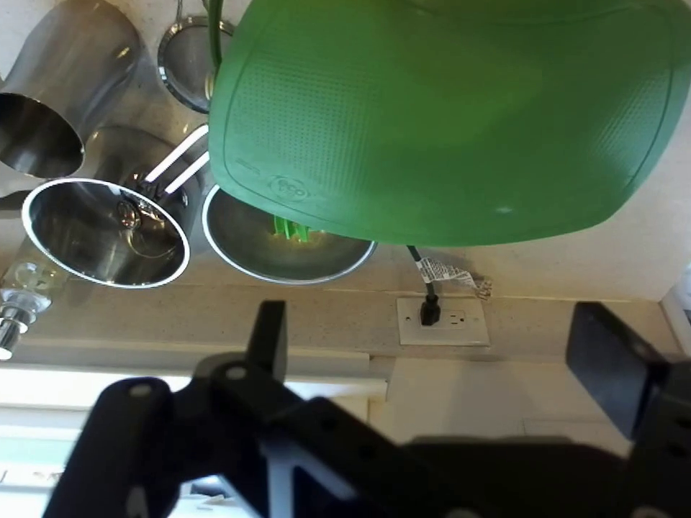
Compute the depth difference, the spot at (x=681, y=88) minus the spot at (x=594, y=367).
12.7 centimetres
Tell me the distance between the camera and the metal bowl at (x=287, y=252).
67.3 centimetres
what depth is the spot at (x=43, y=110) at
41.7 centimetres
